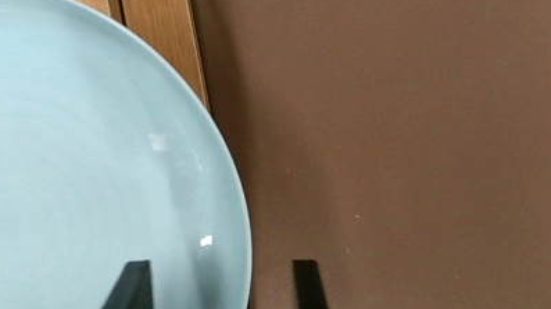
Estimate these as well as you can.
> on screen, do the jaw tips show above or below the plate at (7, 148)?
below
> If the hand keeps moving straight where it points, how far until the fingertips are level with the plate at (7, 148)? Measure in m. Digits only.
0.040
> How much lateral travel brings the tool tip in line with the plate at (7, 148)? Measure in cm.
8.1 left
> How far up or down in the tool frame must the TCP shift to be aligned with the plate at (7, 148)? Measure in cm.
3.4 up
